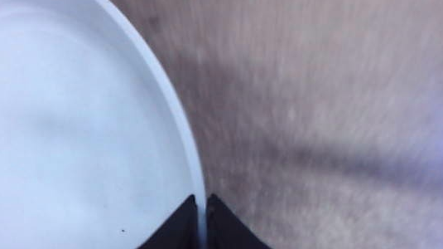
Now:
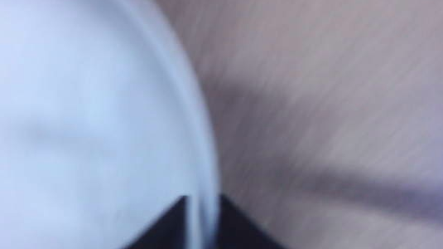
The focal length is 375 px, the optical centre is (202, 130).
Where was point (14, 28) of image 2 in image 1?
[26, 19]
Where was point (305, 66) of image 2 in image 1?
[288, 55]
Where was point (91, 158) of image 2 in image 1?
[95, 139]
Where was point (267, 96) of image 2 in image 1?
[254, 82]
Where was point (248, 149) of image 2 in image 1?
[237, 131]
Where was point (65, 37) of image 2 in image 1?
[73, 28]
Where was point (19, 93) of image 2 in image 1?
[30, 78]
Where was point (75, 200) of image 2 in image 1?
[80, 177]
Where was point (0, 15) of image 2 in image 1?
[14, 7]
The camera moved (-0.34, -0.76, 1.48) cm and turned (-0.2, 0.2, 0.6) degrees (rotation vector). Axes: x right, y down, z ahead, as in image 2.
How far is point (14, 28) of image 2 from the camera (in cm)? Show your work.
Match in image 1: (26, 19)
Lens distortion: small
Without the rotation = (26, 19) rotated by (0.2, -0.2, -0.6) degrees = (23, 19)
Disparity in x = 23 - 14 = 9 px, too small to triangulate
Depth ≈ 14.8 cm
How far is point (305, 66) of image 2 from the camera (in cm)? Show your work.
Match in image 1: (288, 55)
Lens distortion: small
Without the rotation = (288, 55) rotated by (0.2, -0.2, -0.6) degrees = (286, 53)
Disparity in x = 286 - 305 = -19 px
Pixels from centre = 286 - 202 = 84 px
Depth = (focal length * move right - pixels from centre * move ahead) / disparity = (375 * (-0.34) - 84 * 1.48) / (-19) = (-127.5 - 124.32) / (-19) = -251.82 / (-19) = 13.3 cm
